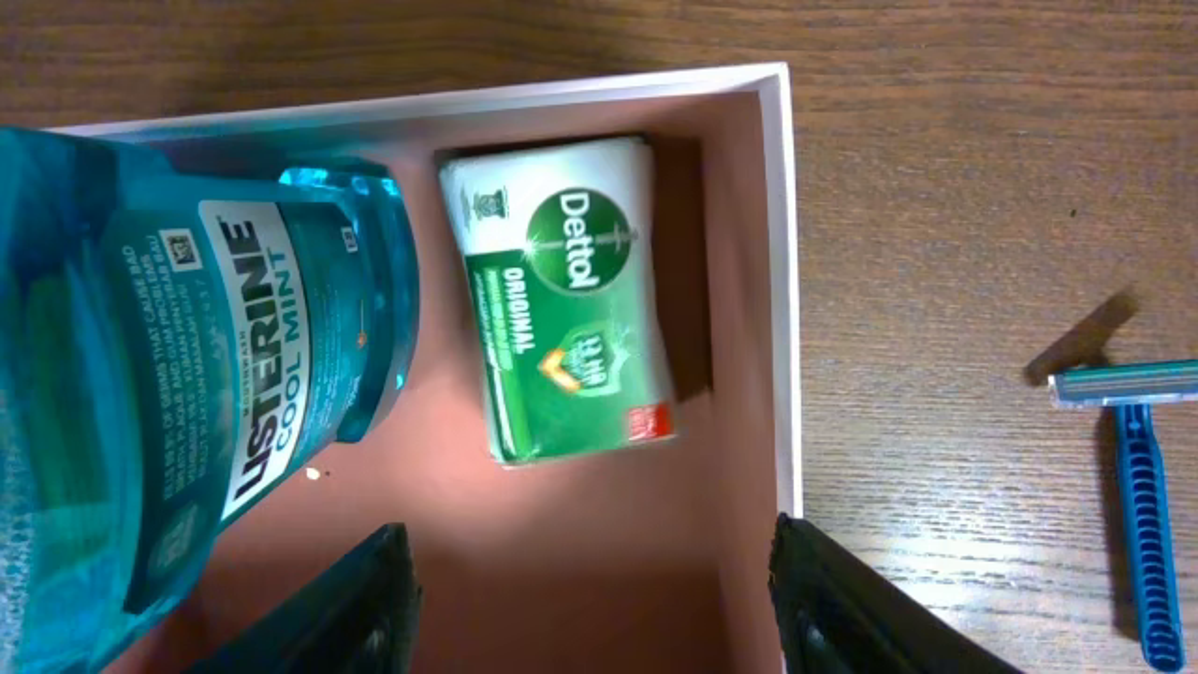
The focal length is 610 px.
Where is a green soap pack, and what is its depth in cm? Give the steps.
Position in the image: (551, 205)
Edges: (543, 148), (585, 452)
Size in pixels = √((585 − 543)² + (452 − 148)²) = 307 px
Actual size ≈ 8.4 cm
Depth = focal length × actual size / size in pixels = 610 × 8.4 / 307 = 16.7 cm
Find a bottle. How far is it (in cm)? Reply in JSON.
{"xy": [210, 296], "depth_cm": 9.2}
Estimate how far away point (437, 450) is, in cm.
20.7
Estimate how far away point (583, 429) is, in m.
0.173
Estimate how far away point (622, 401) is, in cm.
17.1
